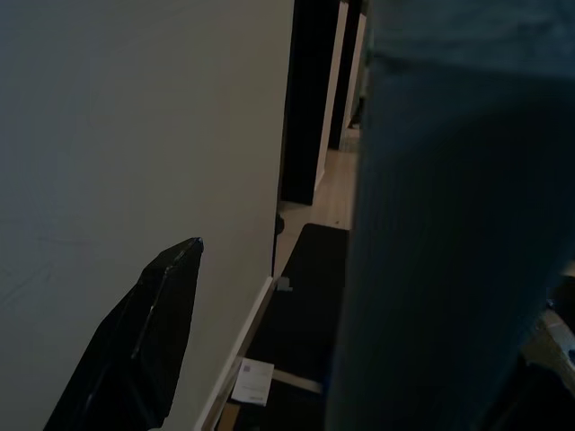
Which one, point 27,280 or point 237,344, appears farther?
point 237,344

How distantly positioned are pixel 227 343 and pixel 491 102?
79.7cm

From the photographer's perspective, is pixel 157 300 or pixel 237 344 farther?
pixel 237 344

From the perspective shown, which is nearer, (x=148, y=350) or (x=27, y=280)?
(x=148, y=350)

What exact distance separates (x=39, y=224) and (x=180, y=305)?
0.665ft

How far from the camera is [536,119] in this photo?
7.6 centimetres

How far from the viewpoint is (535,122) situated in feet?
0.249

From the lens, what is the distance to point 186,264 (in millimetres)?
98

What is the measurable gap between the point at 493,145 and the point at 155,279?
0.263 ft

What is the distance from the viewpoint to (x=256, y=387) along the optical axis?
79.1cm

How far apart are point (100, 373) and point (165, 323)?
1.9cm

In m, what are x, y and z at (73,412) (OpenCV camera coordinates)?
(-0.037, 0.034, 0.061)

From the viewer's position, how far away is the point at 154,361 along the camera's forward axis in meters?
0.076

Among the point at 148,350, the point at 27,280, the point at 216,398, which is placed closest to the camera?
the point at 148,350

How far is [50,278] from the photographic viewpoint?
0.257 meters

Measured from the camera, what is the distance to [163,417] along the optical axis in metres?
0.078

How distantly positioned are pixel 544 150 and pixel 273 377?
2.832 ft

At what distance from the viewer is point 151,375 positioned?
75mm

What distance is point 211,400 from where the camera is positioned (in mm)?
741

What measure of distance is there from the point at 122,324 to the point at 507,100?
0.094 metres

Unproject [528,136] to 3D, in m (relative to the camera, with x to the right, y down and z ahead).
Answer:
(0.050, -0.016, 0.076)

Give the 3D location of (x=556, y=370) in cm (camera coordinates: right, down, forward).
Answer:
(4.7, 2.7, 6.4)

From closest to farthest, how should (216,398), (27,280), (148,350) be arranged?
(148,350) → (27,280) → (216,398)
